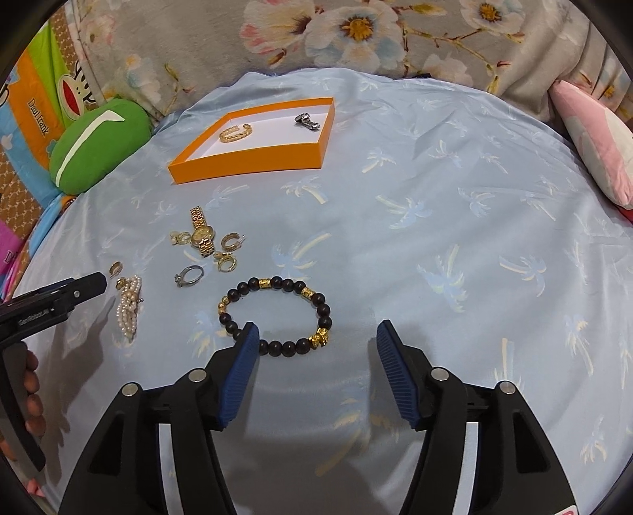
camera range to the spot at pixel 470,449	80 millimetres
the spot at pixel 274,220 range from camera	206 millimetres
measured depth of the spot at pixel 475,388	69 millimetres
